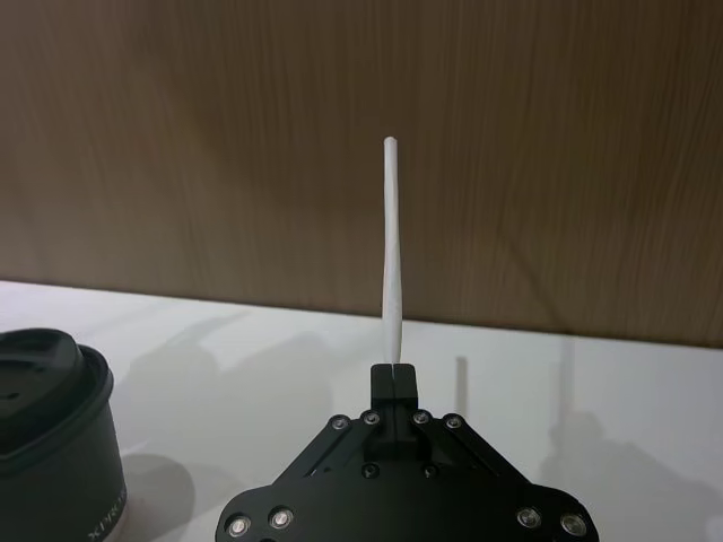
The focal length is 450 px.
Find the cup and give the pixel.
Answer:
(51, 438)

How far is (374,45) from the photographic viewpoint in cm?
32.9

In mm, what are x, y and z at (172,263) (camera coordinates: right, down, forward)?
(-204, -8, 471)

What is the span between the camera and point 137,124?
0.408m

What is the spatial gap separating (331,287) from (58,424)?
0.898 ft

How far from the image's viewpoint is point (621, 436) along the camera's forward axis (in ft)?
0.957

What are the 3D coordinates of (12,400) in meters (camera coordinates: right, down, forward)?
(-0.146, 0.054, 0.183)

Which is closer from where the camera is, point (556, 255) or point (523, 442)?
point (523, 442)

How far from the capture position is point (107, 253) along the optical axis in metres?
0.487

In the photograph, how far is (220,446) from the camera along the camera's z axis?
0.295 m

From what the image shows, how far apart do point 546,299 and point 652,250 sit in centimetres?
9.0

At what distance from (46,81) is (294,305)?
1.023 feet

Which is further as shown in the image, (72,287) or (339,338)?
(72,287)

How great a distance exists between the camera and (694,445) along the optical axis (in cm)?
28.2

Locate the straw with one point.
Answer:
(392,252)

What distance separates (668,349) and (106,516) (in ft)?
1.369

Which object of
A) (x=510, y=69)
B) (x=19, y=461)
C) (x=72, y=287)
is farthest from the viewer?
(x=72, y=287)

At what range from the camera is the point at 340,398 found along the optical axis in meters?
0.335

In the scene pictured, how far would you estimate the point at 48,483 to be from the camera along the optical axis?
0.610 ft
